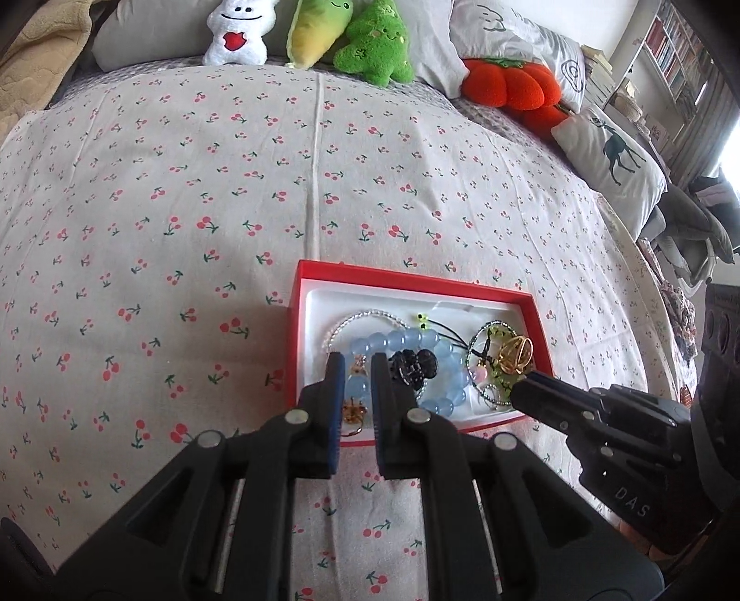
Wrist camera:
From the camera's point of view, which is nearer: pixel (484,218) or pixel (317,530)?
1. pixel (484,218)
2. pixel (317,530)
2
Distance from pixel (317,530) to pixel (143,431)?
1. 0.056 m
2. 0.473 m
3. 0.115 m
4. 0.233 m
3
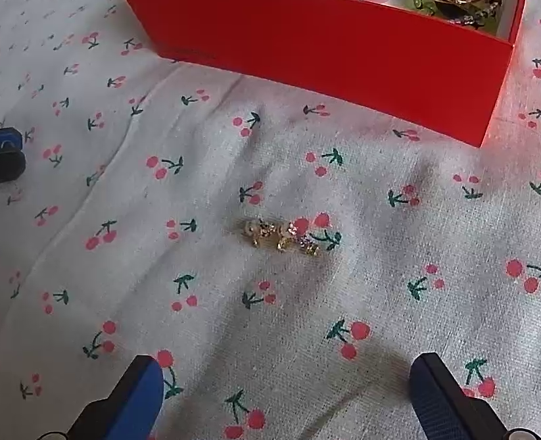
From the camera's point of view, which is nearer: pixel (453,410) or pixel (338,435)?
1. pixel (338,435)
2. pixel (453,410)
2
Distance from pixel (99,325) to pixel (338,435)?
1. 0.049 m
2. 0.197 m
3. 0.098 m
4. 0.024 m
3
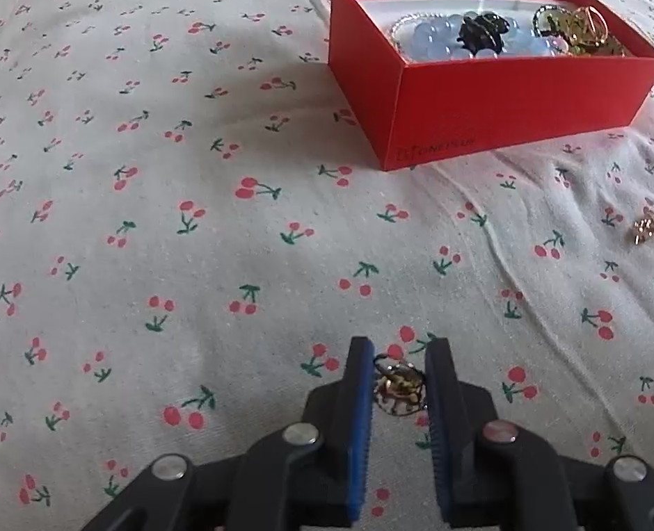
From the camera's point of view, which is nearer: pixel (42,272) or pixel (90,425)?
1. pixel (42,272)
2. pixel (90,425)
2
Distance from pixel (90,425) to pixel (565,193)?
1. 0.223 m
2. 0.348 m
1
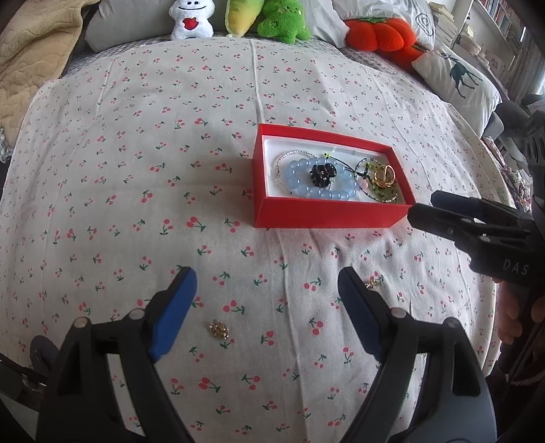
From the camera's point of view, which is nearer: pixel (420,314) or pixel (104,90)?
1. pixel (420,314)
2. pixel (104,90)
1
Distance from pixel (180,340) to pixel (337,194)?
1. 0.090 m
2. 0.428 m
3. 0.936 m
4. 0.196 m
4
